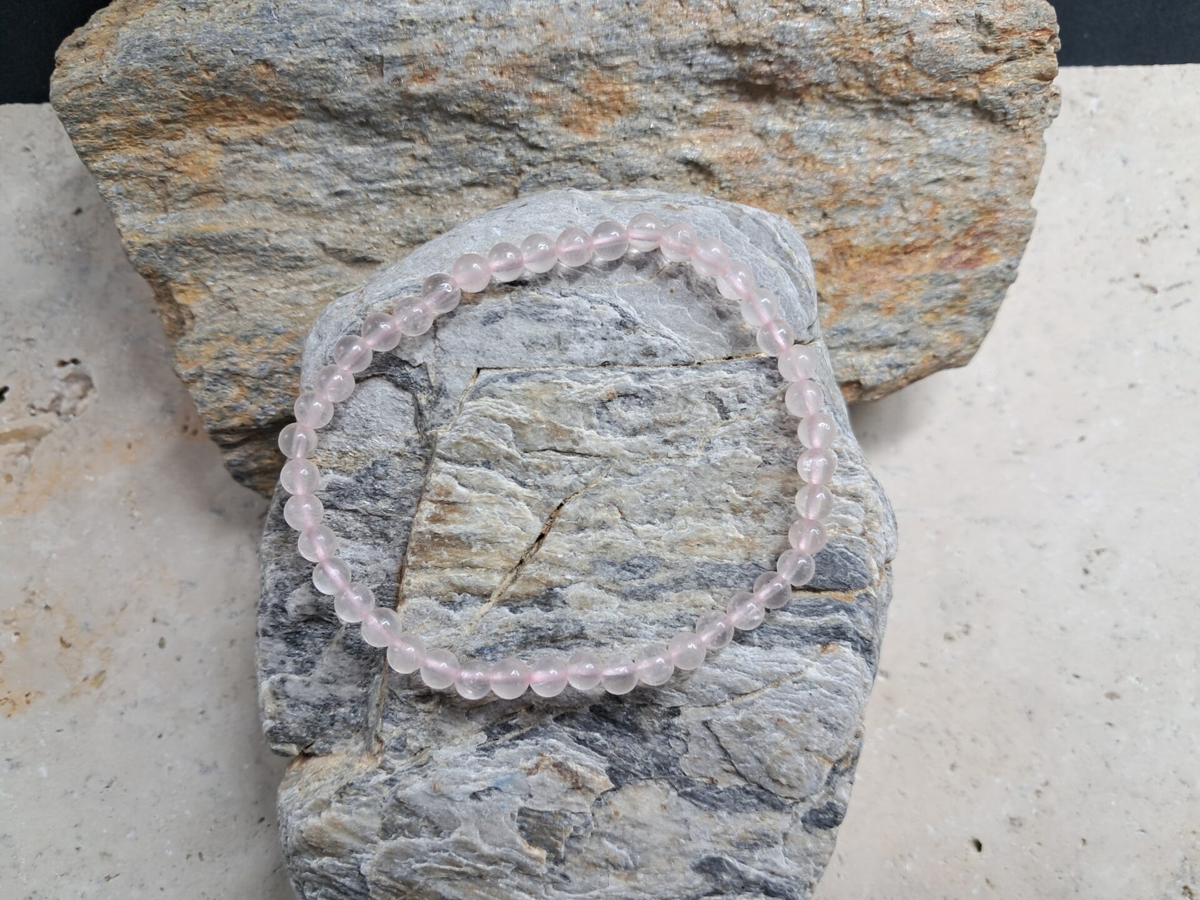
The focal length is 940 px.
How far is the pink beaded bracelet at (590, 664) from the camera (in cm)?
10.7
